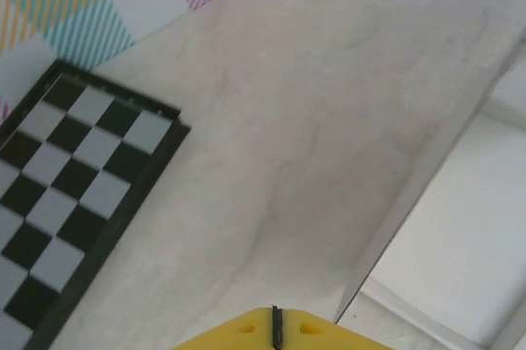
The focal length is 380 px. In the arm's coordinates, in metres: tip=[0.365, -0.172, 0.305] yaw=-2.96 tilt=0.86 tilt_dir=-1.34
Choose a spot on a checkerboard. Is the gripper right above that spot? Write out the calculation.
Checkerboard: pixel (65, 178)
Spot straight below the gripper: (294, 345)
Offset right in the picture ≈ -0.235 m
Offset up in the picture ≈ 0.162 m
Picture right, in the arm's axes = (cos(yaw), sin(yaw)) = (cos(-2.96), sin(-2.96)) = (-0.984, -0.181)
Picture up, in the arm's axes = (-sin(yaw), cos(yaw)) = (0.181, -0.984)
Move = offset right × picture right + offset up × picture up = -0.235 × (-0.984, -0.181) + 0.162 × (0.181, -0.984) = (0.261, -0.117) m
New position = tip + move = (0.365, -0.172) + (0.261, -0.117) = (0.626, -0.289) m
Distance to move = √(0.261² + (-0.117)²) = 0.286 m
Lined up (within 0.02 m)? 0.286 ≥ 0.02, so no
